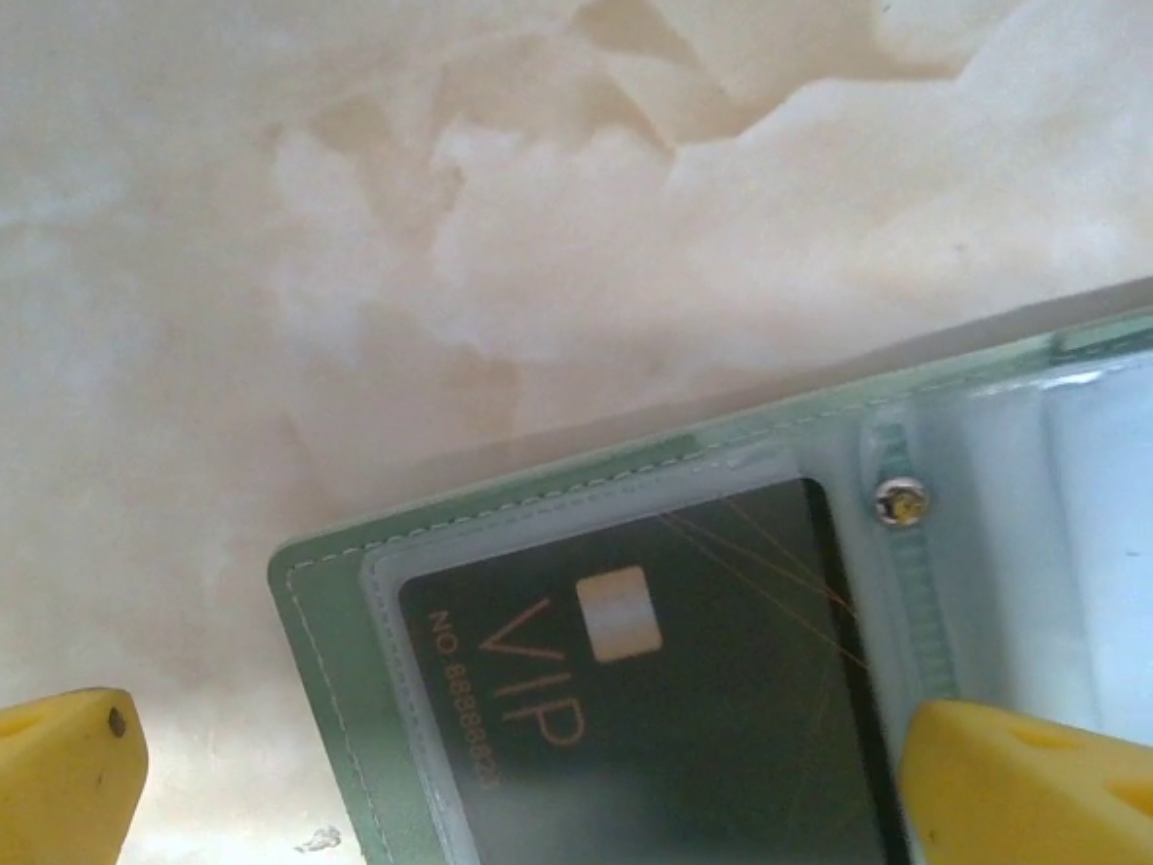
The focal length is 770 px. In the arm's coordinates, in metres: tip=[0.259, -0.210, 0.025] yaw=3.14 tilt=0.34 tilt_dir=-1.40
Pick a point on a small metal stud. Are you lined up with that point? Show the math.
Small metal stud: at (902, 500)
Going straight down, the gripper lands at: (524, 717)
Error right in the image ≈ 0.048 m
Error up in the image ≈ 0.027 m
Image right, in the arm's axes = (cos(yaw), sin(yaw)) = (cos(3.14), sin(3.14)) = (-1.000, 0.002)
Image up, in the arm's axes = (-sin(yaw), cos(yaw)) = (-0.002, -1.000)
Move = error right × image right + error up × image up = 0.048 × (-1.000, 0.002) + 0.027 × (-0.002, -1.000) = (-0.048, -0.027) m
Target = tip + move = (0.259, -0.210) + (-0.048, -0.027) = (0.211, -0.237) m
Length of the move = √((-0.048)² + (-0.027)²) = 0.055 m
Lined up (within 0.02 m)? 0.055 ≥ 0.02, so no
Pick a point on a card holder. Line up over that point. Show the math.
Card holder: at (324, 623)
Going straight down, the gripper lands at: (524, 717)
Error right in the image ≈ -0.027 m
Error up in the image ≈ 0.010 m
Image right, in the arm's axes = (cos(yaw), sin(yaw)) = (cos(3.14), sin(3.14)) = (-1.000, 0.002)
Image up, in the arm's axes = (-sin(yaw), cos(yaw)) = (-0.002, -1.000)
Move = error right × image right + error up × image up = -0.027 × (-1.000, 0.002) + 0.010 × (-0.002, -1.000) = (0.027, -0.010) m
Target = tip + move = (0.259, -0.210) + (0.027, -0.010) = (0.286, -0.220) m
Length of the move = √(0.027² + (-0.010)²) = 0.029 m
Lined up already (within 0.02 m)? 0.029 ≥ 0.02, so no
